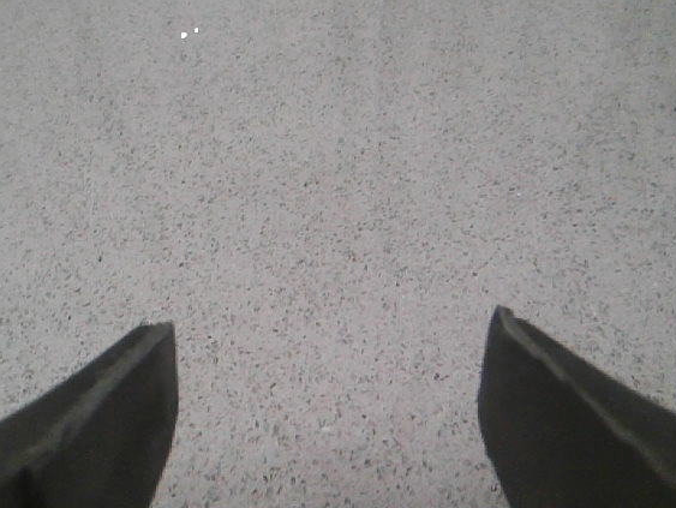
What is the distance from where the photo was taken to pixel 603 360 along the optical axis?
0.281 m

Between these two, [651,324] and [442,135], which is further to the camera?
[442,135]

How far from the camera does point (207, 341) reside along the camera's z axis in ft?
0.989

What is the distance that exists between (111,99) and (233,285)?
20.2 cm

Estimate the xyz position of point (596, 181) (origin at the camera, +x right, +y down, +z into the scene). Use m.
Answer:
(0.150, -0.042, 0.347)

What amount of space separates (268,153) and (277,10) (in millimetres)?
172

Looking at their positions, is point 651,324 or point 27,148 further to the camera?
point 27,148

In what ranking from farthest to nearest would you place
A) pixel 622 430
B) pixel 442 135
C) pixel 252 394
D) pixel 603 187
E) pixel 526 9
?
pixel 526 9 > pixel 442 135 > pixel 603 187 > pixel 252 394 > pixel 622 430

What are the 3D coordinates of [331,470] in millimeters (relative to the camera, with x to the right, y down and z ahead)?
(-3, 93, 260)

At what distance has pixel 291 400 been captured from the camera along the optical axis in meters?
0.280

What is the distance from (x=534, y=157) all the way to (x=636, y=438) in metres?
0.310

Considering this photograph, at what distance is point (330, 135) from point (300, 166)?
34 millimetres

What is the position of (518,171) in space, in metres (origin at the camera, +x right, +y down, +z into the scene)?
(0.109, -0.050, 0.356)

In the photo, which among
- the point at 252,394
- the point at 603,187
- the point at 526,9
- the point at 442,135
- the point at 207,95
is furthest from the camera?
the point at 526,9

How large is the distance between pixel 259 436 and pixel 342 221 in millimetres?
129

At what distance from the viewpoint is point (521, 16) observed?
45.2 cm

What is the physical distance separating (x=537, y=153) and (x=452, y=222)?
0.078 m

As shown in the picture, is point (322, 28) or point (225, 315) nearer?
point (225, 315)

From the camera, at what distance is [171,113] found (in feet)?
1.356

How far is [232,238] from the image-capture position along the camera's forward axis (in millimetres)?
340

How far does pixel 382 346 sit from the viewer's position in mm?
293

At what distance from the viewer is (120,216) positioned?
0.357 metres

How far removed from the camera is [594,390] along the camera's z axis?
0.085m
